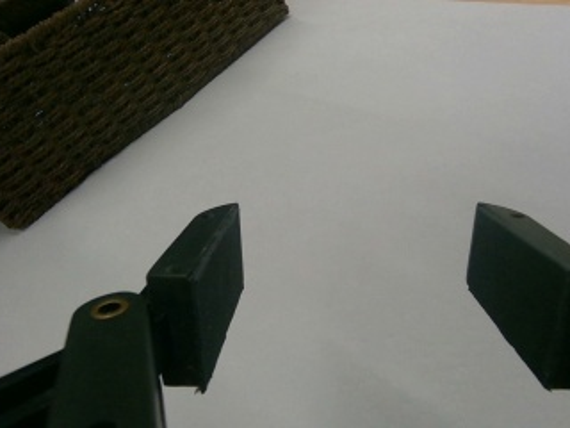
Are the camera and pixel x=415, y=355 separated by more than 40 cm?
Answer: No.
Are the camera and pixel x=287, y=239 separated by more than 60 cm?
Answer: No.
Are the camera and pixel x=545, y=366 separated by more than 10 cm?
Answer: No.
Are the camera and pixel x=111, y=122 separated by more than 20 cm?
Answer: Yes.
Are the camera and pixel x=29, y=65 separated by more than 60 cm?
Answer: No.
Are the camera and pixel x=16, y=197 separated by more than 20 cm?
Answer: Yes.
